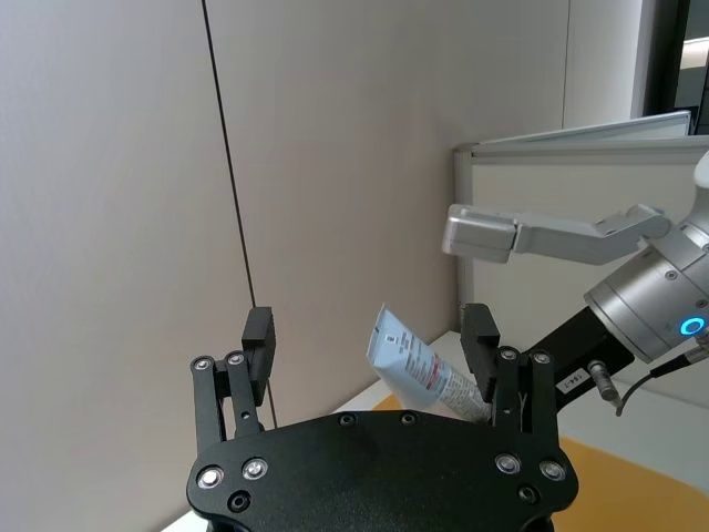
Operator: Straight-line distance, the spot at (361, 401) to the spot at (451, 448) in m?
Robot: Estimated: 0.62 m.
Operator: camera-to-spot at (361, 401) minus camera-to-spot at (451, 448) in m?
Robot: 0.60 m.
Operator: Which one's nearer, the spot at (108, 132) or the spot at (568, 206)?
Robot: the spot at (108, 132)
Operator: I'm trying to figure out if the spot at (340, 27) or the spot at (70, 165) is closer to the camera. Which?
Robot: Should be the spot at (70, 165).
Operator: Where along the depth axis is the spot at (353, 380), counting from the camera in m?
Robot: Depth: 0.71 m.
Operator: The spot at (568, 206) and the spot at (353, 380): distance in m?
Robot: About 0.44 m apart.
